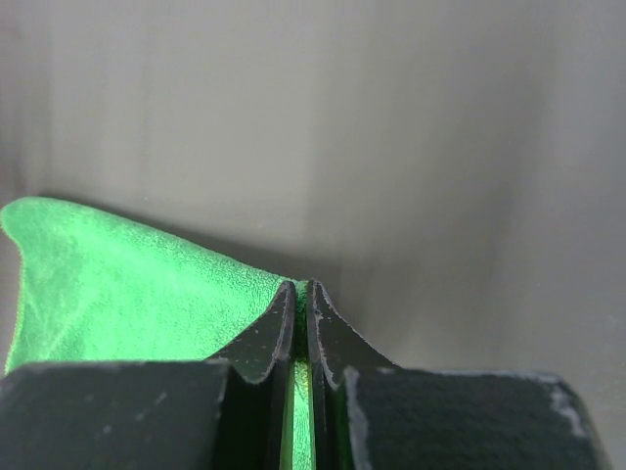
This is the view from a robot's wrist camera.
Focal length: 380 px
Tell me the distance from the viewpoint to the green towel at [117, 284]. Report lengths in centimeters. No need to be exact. 23
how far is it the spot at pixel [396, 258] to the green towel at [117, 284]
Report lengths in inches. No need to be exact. 7
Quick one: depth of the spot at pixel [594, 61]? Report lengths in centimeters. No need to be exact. 12
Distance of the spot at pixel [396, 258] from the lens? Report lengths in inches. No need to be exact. 6
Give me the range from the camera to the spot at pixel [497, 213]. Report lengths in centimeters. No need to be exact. 14
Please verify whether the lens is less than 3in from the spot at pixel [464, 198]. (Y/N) N
